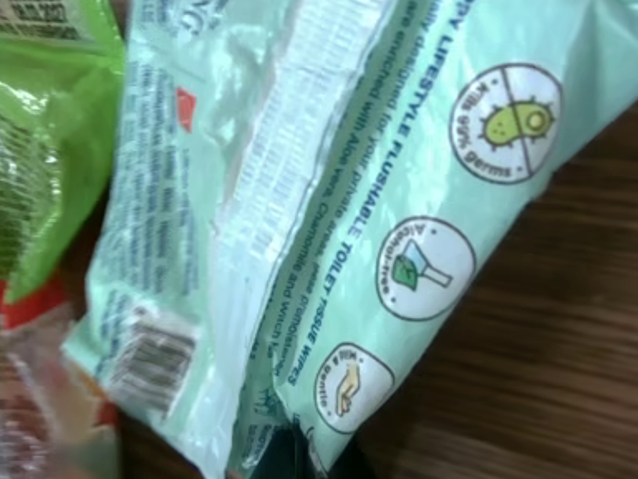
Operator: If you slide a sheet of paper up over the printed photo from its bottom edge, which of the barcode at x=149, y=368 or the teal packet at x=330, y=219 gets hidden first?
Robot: the barcode
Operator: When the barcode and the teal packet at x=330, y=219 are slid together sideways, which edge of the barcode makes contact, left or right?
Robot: right
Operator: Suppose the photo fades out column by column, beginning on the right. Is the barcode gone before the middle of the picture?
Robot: no
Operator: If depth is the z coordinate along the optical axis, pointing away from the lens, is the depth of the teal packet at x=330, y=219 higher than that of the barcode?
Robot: no
